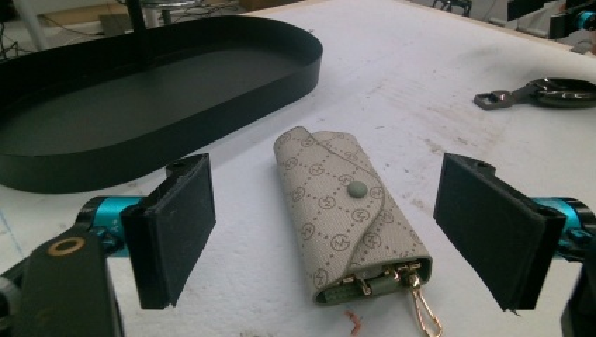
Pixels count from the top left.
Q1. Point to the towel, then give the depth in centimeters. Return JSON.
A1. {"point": null, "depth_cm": null}

Q2. Any black oval tray in view? Return JSON.
A2. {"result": true}

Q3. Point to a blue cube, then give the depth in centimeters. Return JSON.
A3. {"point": null, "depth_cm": null}

Q4. Could you estimate how far the beige patterned key pouch is from the camera in centimeters? Return JSON.
A4. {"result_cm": 14.6}

